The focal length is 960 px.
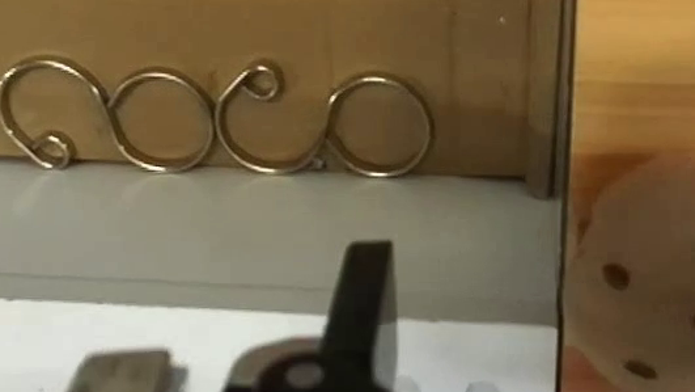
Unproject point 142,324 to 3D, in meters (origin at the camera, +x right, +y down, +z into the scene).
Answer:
(-0.049, 0.031, 0.245)

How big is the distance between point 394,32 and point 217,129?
69 mm

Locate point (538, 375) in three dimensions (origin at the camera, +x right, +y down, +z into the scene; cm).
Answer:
(4.5, 4.2, 22.2)

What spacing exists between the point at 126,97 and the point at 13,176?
0.145 feet

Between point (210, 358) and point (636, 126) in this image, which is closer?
point (636, 126)

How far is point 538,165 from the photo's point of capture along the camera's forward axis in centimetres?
30.3

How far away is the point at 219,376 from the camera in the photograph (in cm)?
24.2

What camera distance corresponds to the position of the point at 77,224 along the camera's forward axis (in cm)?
29.5

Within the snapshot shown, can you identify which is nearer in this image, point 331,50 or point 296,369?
point 296,369

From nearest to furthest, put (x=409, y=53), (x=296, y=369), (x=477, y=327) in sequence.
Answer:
(x=296, y=369) < (x=477, y=327) < (x=409, y=53)

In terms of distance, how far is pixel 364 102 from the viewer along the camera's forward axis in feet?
1.036

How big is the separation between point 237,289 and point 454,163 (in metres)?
0.096

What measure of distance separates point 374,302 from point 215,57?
0.662 ft

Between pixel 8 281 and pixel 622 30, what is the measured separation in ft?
0.542

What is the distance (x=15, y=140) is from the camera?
1.129 ft

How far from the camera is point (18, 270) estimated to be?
26.5 cm

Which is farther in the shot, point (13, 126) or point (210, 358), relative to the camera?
point (13, 126)

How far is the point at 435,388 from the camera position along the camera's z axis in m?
0.228

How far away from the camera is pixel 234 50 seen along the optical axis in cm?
31.9

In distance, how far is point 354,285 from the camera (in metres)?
0.140

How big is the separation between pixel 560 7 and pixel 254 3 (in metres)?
0.097

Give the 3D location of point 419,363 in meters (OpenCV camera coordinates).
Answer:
(0.017, 0.039, 0.227)

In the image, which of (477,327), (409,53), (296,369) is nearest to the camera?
(296,369)
